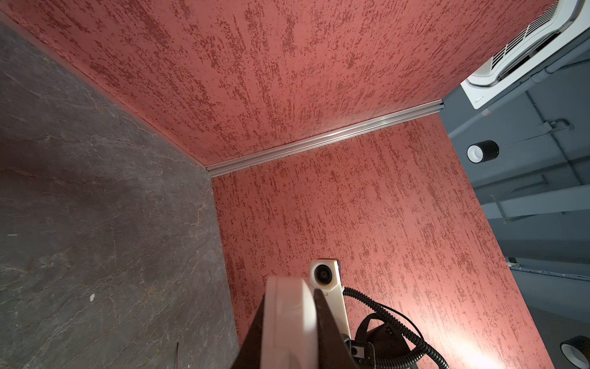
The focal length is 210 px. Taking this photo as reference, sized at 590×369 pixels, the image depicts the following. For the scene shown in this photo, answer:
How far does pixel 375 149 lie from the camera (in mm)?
818

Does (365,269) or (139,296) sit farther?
(365,269)

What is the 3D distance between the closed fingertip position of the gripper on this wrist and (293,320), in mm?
29

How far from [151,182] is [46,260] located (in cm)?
21.3

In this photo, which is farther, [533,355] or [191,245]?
[533,355]

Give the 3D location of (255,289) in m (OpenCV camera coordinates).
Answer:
(-0.129, 0.344, 0.719)

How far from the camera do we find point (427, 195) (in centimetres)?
77.6

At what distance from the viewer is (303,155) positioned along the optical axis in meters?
0.818

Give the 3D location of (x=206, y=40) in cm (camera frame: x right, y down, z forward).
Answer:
(-13.6, -21.2, 33.0)

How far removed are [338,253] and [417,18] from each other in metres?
0.636

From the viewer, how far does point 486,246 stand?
0.733 meters

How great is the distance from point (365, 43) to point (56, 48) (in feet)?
1.653

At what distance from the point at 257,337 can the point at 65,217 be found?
0.971 ft

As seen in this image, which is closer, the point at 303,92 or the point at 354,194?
the point at 303,92

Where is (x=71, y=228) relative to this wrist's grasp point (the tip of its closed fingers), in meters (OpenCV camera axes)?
(-0.252, -0.002, 0.143)

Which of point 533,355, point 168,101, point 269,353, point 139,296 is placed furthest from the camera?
point 533,355

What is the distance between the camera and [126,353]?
26.5 cm

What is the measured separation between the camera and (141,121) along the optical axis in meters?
0.418

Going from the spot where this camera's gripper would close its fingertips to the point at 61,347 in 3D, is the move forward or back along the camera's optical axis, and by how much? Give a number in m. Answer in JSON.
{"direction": "forward", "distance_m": 0.107}

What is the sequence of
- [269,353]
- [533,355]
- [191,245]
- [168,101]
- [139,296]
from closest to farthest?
[269,353] < [139,296] < [168,101] < [191,245] < [533,355]

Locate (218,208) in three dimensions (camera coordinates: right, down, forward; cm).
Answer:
(-27.8, 8.8, 78.2)

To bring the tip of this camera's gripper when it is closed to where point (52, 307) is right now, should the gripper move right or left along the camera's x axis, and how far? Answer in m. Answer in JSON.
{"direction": "left", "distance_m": 0.233}

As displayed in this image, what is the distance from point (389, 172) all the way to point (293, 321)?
32.41 inches

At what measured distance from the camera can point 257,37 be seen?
0.347 meters

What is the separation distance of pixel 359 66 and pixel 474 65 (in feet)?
1.398

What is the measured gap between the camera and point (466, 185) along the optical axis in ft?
2.556

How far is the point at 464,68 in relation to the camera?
62.8 cm
